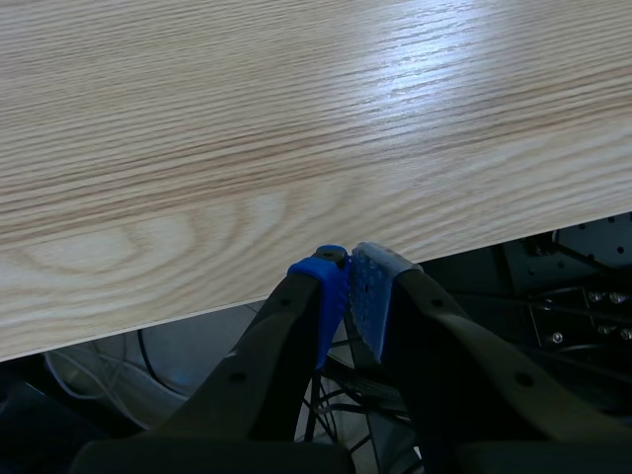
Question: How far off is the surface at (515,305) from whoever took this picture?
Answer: Somewhere near 0.360 metres.

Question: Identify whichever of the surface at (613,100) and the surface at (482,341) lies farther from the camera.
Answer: The more distant is the surface at (613,100).

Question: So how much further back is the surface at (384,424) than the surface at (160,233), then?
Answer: Looks like 0.218 metres.

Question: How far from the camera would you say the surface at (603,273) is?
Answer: I'd say 0.351 metres.

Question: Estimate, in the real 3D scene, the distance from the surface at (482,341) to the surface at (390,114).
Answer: About 0.092 metres apart.

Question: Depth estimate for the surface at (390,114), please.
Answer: I'd estimate 0.139 metres.

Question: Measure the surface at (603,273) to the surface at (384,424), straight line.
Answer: Around 0.243 metres.

